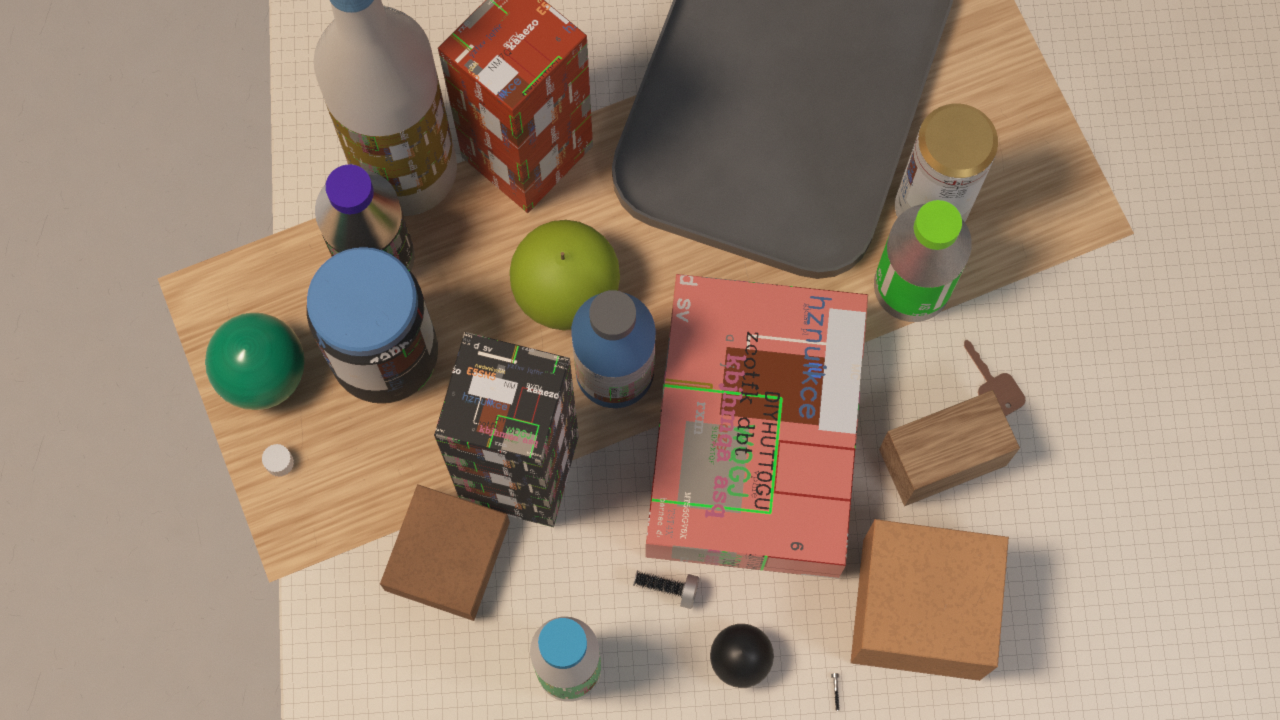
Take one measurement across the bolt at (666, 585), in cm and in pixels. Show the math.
True size: about 4.3 cm
Opposite edges: (635, 578), (695, 593)
Size in the image = sqrt((695 - 635)^2 + (593 - 578)^2) = 62 px
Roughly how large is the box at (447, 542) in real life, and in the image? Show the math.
True size: about 7.5 cm
Opposite edges: (426, 604), (463, 500)
Size in the image = sqrt((463 - 426)^2 + (604 - 500)^2) = 110 px
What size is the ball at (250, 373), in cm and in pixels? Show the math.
True size: about 6.6 cm
Opposite edges: (239, 407), (269, 315)
Size in the image = sqrt((269 - 239)^2 + (407 - 315)^2) = 97 px
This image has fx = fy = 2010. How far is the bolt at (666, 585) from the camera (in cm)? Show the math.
Depth = focal length * true size / size in the image = 2010 * 4.3 / 62 = 139.4 cm
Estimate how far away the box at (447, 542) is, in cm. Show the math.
Depth = focal length * true size / size in the image = 2010 * 7.5 / 110 = 137.0 cm
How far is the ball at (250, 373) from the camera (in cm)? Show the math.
Depth = focal length * true size / size in the image = 2010 * 6.6 / 97 = 136.8 cm
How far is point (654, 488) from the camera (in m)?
1.346
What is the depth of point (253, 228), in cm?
242.8
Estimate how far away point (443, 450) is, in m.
1.240
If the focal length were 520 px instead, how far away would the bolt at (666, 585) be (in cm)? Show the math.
Depth = focal length * true size / size in the image = 520 * 4.3 / 62 = 36.1 cm
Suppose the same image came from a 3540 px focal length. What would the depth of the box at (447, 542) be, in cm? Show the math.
Depth = focal length * true size / size in the image = 3540 * 7.5 / 110 = 241.4 cm
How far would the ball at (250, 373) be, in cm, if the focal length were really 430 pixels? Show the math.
Depth = focal length * true size / size in the image = 430 * 6.6 / 97 = 29.3 cm
